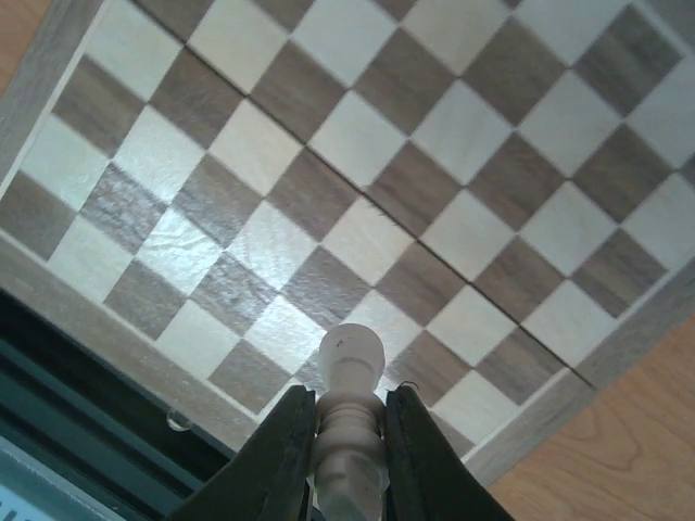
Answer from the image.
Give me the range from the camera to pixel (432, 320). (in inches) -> 7.6 in.
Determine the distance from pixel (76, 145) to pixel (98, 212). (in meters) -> 0.029 m.
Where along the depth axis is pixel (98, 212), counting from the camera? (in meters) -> 0.188 m.
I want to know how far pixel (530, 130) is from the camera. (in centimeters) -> 17.0 cm.
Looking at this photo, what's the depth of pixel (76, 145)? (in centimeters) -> 18.1 cm.
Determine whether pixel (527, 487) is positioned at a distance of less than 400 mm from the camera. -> Yes.
